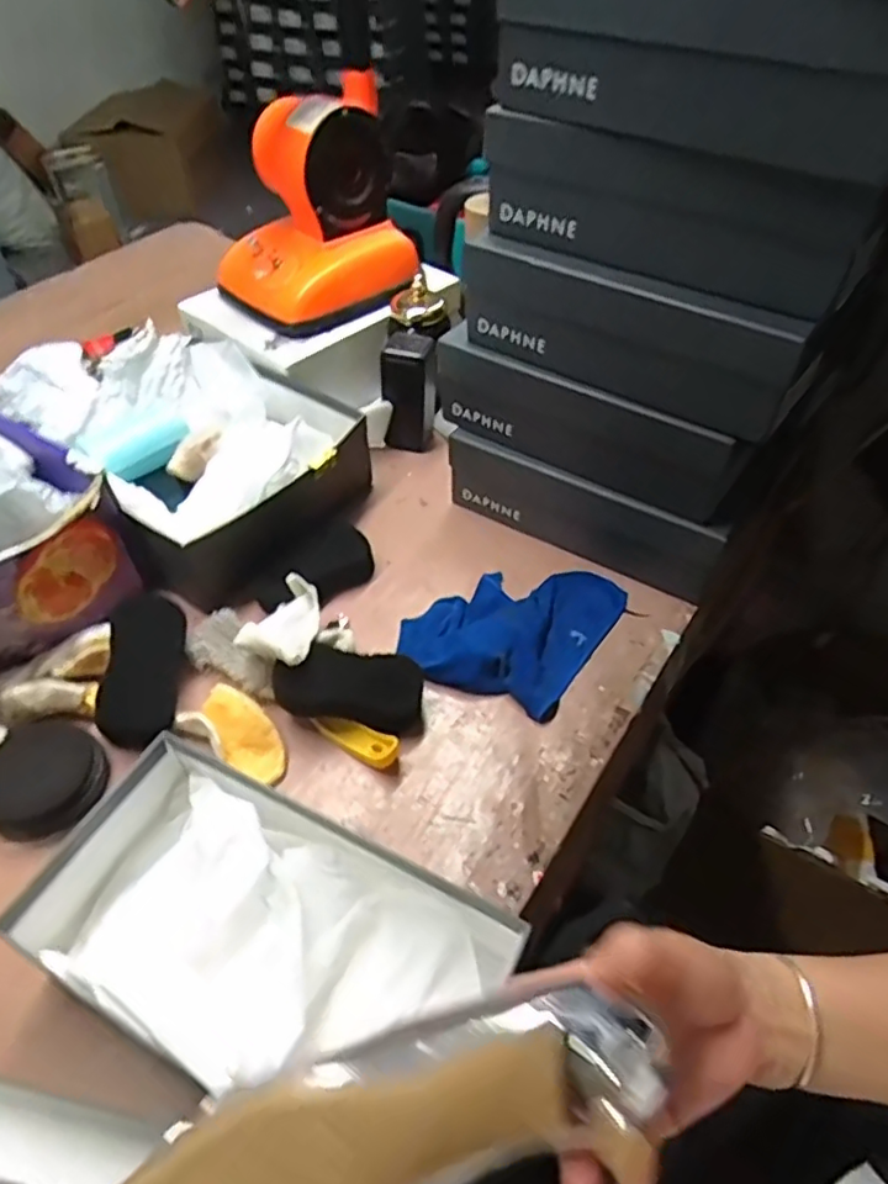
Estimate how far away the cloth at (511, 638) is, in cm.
69.2
